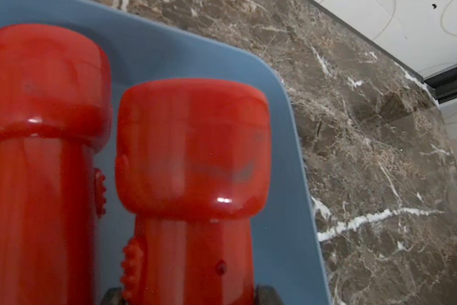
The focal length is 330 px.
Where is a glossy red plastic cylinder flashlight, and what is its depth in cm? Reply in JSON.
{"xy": [193, 125], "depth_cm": 7.8}
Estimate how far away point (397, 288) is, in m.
0.243
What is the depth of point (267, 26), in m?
0.257
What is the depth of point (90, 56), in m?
0.110
